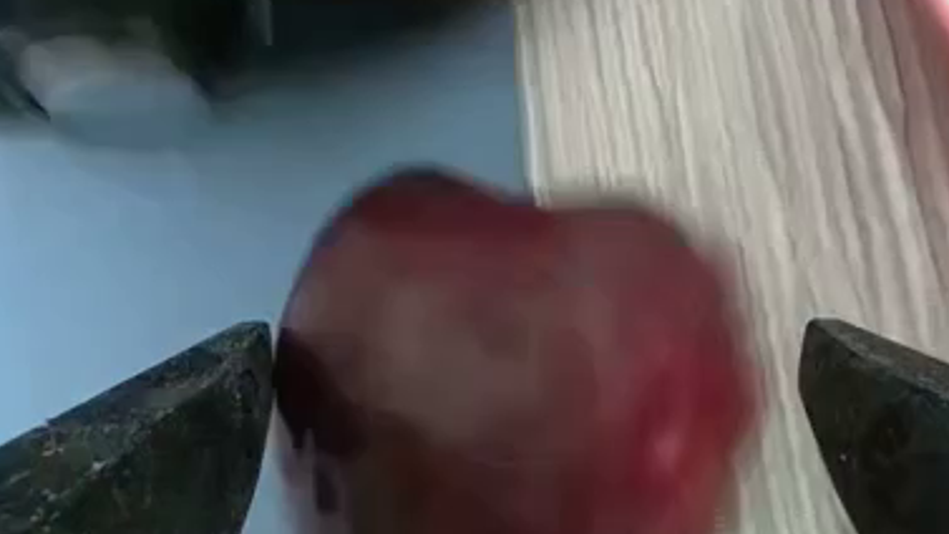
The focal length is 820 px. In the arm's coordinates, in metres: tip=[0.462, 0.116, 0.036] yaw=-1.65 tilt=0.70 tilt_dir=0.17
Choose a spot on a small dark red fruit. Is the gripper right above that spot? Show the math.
Small dark red fruit: pixel (512, 421)
Where the gripper would land: (554, 366)
Gap right in the image ≈ -0.002 m
Gap up in the image ≈ -0.009 m
Image right, in the arm's axes = (cos(yaw), sin(yaw)) = (cos(-1.65), sin(-1.65)) = (-0.079, -0.997)
Image up, in the arm's axes = (-sin(yaw), cos(yaw)) = (0.997, -0.079)
Move = gap right × image right + gap up × image up = -0.002 × (-0.079, -0.997) + (-0.009) × (0.997, -0.079) = (-0.009, 0.003) m
Goal = tip + move = (0.462, 0.116) + (-0.009, 0.003) = (0.453, 0.119) m
Distance to move = √((-0.009)² + 0.003²) = 0.009 m
Lined up (within 0.02 m)? 0.009 < 0.02, so yes
